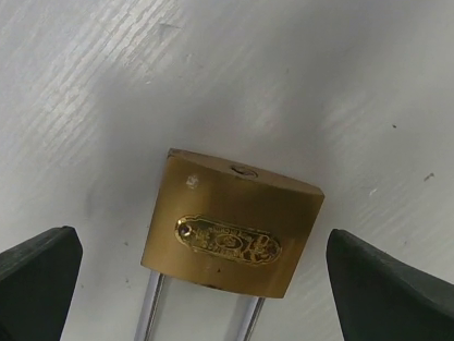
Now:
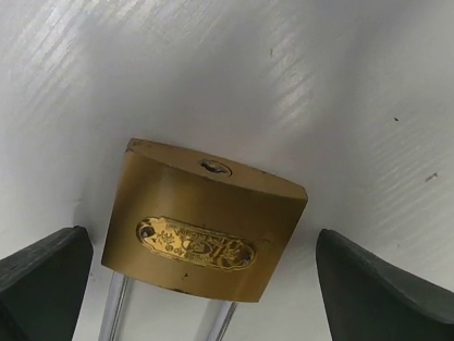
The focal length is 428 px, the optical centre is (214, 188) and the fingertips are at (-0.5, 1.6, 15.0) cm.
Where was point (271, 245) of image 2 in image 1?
[294, 240]
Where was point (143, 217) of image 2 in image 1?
[181, 216]
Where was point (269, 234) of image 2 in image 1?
[292, 229]
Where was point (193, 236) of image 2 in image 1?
[226, 232]
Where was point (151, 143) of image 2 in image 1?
[187, 152]
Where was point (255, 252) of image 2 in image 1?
[280, 246]
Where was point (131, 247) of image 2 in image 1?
[169, 245]
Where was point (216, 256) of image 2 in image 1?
[246, 251]
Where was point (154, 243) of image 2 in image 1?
[190, 240]
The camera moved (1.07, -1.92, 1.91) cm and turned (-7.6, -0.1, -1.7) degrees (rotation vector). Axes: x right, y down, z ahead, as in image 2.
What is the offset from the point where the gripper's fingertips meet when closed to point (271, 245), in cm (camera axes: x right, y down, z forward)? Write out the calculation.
Match in image 1: (294, 240)
Lens distortion: small
With the camera's turn undone = (294, 240) rotated by (7.6, 0.1, 1.7) degrees = (293, 185)
Shift in y = 185 - 245 = -60 px
Pixels from centre = 185 - 188 = -3 px
Depth = (focal length × move down - pixels from centre × move ahead) / shift = (428 × (-1.92) - (-3) × 1.91) / (-60) = (-821.76 - (-5.73)) / (-60) = -816.03 / (-60) = 13.6 cm
Right of the camera = (x - centre x) × depth / focal length = (271 - 214) × 13.6 / 428 = 1.8 cm
Down from the camera = (y - centre y) × depth / focal length = (245 - 188) × 13.6 / 428 = 1.8 cm
Offset = (right, down, depth) - fingertips = (1.8, 1.8, 13.6) - (-0.5, 1.6, 15.0) = (2.3, 0.2, -1.4) cm
Between the fingers? maybe
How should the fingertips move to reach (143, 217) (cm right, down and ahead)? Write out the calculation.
Match in image 1: (181, 216)
Lens distortion: small
With the camera's turn undone = (181, 216) rotated by (7.6, 0.1, 1.7) degrees = (182, 158)
Shift in y = 158 - 217 = -59 px
Pixels from centre = 158 - 188 = -30 px
Depth = (focal length × move down - pixels from centre × move ahead) / shift = (428 × (-1.92) - (-30) × 1.91) / (-59) = (-821.76 - (-57.3)) / (-59) = -764.46 / (-59) = 13.0 cm
Right of the camera = (x - centre x) × depth / focal length = (143 - 214) × 13.0 / 428 = -2.2 cm
Down from the camera = (y - centre y) × depth / focal length = (217 - 188) × 13.0 / 428 = 0.9 cm
Offset = (right, down, depth) - fingertips = (-2.2, 0.9, 13.0) - (-0.5, 1.6, 15.0) = (-1.7, -0.7, -2.0) cm
Between the fingers? no
